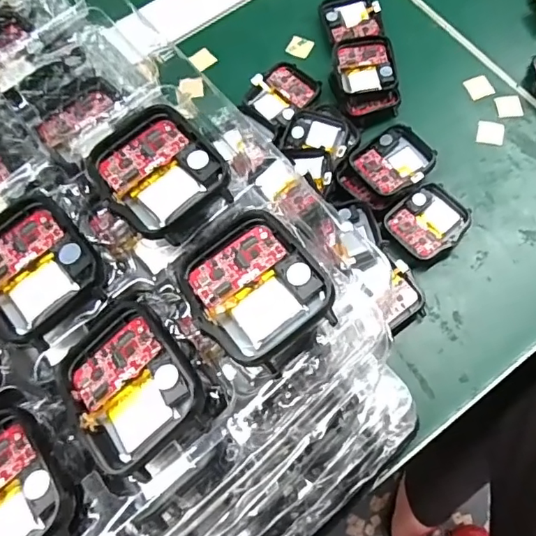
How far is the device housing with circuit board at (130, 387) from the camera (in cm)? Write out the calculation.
Edge pixels: (78, 342), (161, 447)
Physical size ≈ 4.0 cm
Size in the image = √((161 - 78)² + (447 - 342)²) = 134 px
Focal length ≈ 510 px
Distance from the camera = focal length · physical size / size in the image = 510 · 4.0 / 134 = 15.2 cm
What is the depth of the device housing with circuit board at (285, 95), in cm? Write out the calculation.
Edge pixels: (299, 69), (258, 122)
Physical size ≈ 4.3 cm
Size in the image = √((299 - 258)² + (122 - 69)²) = 67 px
Distance from the camera = focal length · physical size / size in the image = 510 · 4.3 / 67 = 32.7 cm
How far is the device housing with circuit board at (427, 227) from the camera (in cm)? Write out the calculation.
Edge pixels: (403, 248), (453, 197)
Physical size ≈ 4.1 cm
Size in the image = √((453 - 403)² + (248 - 197)²) = 71 px
Distance from the camera = focal length · physical size / size in the image = 510 · 4.1 / 71 = 29.5 cm
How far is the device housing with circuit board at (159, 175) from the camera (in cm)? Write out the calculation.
Edge pixels: (117, 127), (201, 224)
Physical size ≈ 4.3 cm
Size in the image = √((201 - 117)² + (224 - 127)²) = 128 px
Distance from the camera = focal length · physical size / size in the image = 510 · 4.3 / 128 = 17.1 cm
